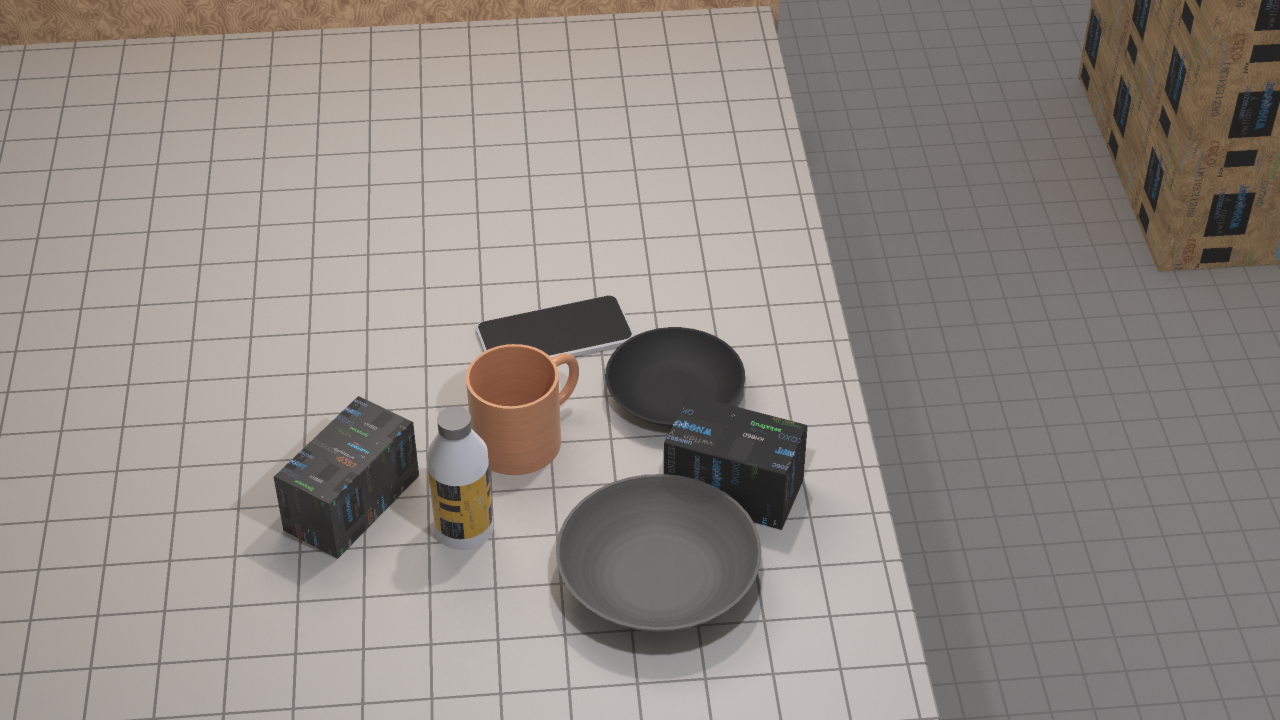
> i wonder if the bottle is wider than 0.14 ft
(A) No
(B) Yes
(B) Yes
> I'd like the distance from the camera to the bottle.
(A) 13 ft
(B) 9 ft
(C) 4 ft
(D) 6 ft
(D) 6 ft
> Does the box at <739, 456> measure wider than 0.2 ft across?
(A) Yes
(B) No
(A) Yes
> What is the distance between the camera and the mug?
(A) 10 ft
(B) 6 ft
(B) 6 ft
